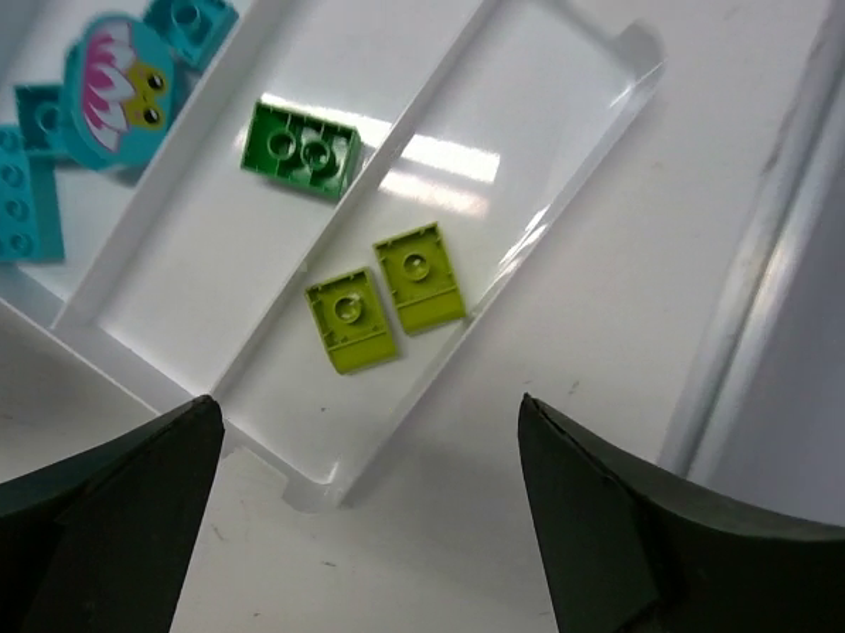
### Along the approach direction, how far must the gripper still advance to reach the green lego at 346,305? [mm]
That'd be 104mm.

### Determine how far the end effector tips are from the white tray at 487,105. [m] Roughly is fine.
I estimate 0.18m.

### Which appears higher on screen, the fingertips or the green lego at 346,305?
In the photo, the green lego at 346,305 appears higher than the fingertips.

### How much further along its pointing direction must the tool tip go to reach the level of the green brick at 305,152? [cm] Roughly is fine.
Roughly 15cm.

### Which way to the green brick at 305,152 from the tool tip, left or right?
Left for the green brick at 305,152.

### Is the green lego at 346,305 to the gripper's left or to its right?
It's left for the green lego at 346,305.

